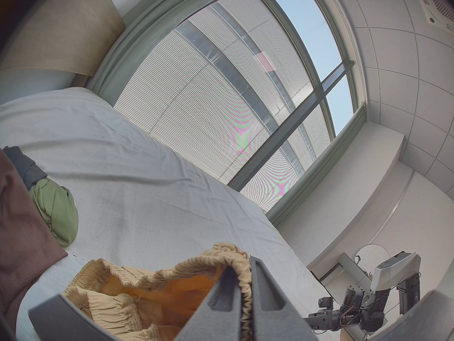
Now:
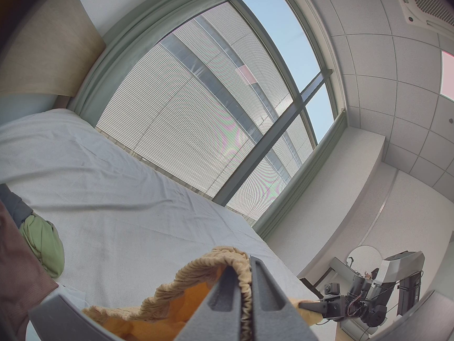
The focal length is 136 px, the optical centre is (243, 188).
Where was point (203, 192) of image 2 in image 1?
[216, 179]
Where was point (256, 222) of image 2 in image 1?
[269, 211]
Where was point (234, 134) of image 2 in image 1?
[249, 122]
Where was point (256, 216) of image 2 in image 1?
[267, 206]
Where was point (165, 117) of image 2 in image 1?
[182, 102]
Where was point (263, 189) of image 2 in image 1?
[275, 180]
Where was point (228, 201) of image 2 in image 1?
[241, 189]
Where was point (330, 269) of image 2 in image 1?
[338, 264]
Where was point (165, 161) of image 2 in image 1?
[182, 146]
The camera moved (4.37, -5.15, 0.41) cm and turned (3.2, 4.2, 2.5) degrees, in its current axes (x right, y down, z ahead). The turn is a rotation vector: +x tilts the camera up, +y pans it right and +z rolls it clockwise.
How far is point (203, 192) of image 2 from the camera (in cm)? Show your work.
In image 1: (216, 179)
Lens distortion: small
Without the rotation = (216, 179) rotated by (-3.2, -4.2, -2.5) degrees = (205, 188)
Disparity in y = 188 - 192 = -4 px, too small to triangulate
Estimated depth ≈ 143.2 cm
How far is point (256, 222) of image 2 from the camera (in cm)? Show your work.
In image 1: (269, 211)
Lens distortion: small
Without the rotation = (269, 211) rotated by (-3.2, -4.2, -2.5) degrees = (260, 218)
Disparity in x = 260 - 256 = 4 px, too small to triangulate
Estimated depth ≈ 193.1 cm
